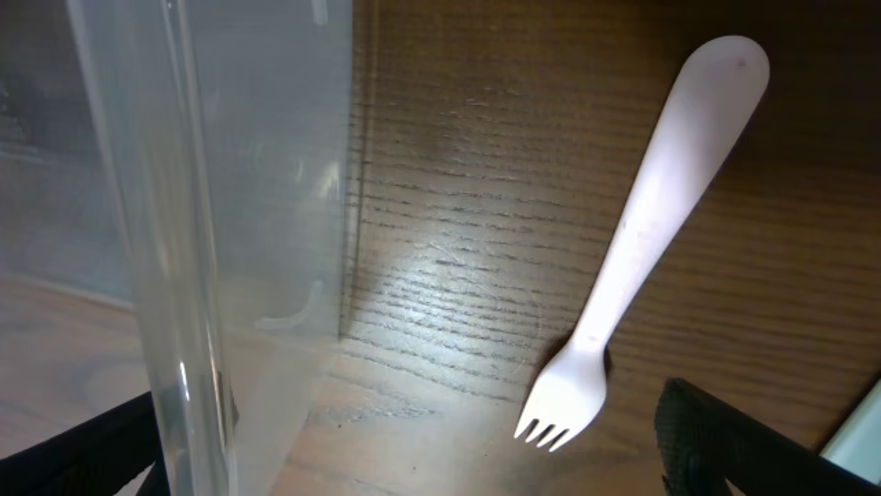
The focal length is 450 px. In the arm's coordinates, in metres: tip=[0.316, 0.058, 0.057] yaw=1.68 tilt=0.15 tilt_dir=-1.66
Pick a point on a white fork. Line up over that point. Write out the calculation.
White fork: at (720, 83)
Going straight down, the gripper lands at: (467, 269)
Error right in the picture ≈ 0.067 m
Error up in the picture ≈ 0.063 m
Picture right, in the arm's axes = (cos(yaw), sin(yaw)) = (cos(1.68), sin(1.68)) = (-0.109, 0.994)
Picture up, in the arm's axes = (-sin(yaw), cos(yaw)) = (-0.994, -0.109)
Move = error right * picture right + error up * picture up = 0.067 * (-0.109, 0.994) + 0.063 * (-0.994, -0.109) = (-0.070, 0.060) m
New position = tip + move = (0.316, 0.058) + (-0.070, 0.060) = (0.246, 0.118) m
Distance to move = sqrt((-0.070)^2 + 0.060^2) = 0.092 m
Lined up already (within 0.02 m)? 0.092 >= 0.02, so no
